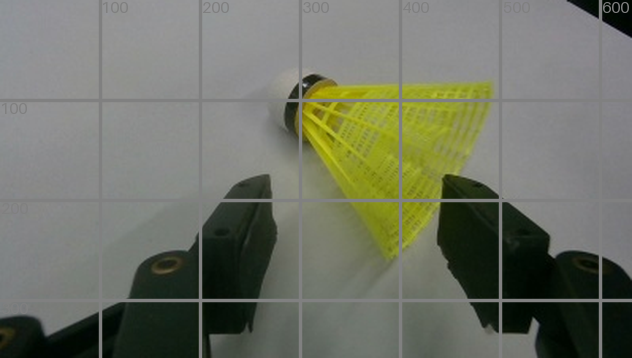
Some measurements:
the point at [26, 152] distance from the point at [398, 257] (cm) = 14
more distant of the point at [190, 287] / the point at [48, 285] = point at [48, 285]
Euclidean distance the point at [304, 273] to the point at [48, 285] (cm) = 8
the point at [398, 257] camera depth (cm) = 13
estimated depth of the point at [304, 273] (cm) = 12
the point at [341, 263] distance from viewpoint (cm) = 12
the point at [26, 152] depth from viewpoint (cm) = 12
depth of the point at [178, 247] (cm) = 12
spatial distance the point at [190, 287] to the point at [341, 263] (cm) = 7
